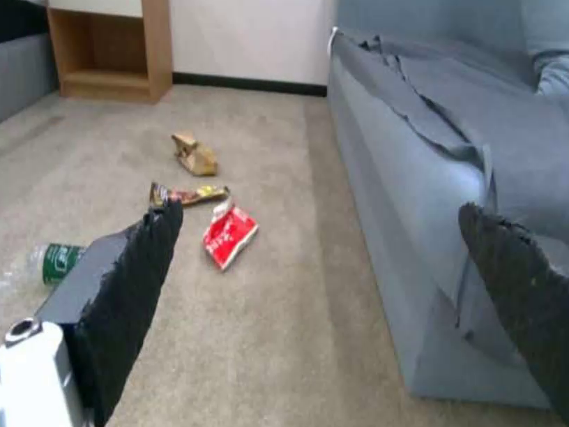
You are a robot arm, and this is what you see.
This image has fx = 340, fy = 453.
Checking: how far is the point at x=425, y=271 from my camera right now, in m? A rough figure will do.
It's about 0.47 m away.
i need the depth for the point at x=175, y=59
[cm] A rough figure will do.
Approximately 180 cm.
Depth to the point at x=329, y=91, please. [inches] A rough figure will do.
Close to 63 in.
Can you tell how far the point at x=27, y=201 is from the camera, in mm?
Around 890 mm.
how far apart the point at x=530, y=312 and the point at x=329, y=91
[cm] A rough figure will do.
It's about 159 cm.
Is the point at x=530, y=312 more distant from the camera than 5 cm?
yes
